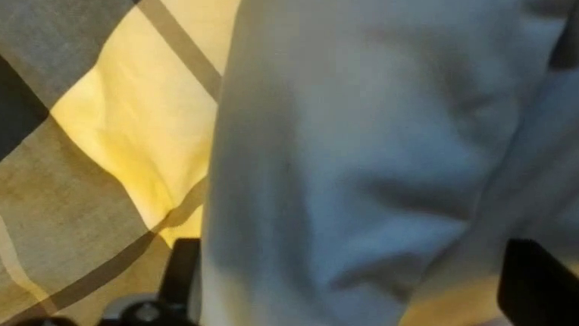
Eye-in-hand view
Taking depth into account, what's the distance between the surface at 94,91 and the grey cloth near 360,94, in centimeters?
approximately 14.3 cm

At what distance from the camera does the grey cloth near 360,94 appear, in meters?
approximately 0.157 m

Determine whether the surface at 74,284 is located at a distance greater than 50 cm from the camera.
no

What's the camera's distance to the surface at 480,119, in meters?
approximately 0.152 m

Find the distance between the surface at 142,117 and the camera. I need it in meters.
approximately 0.245 m

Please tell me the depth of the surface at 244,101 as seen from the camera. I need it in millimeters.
approximately 170 mm

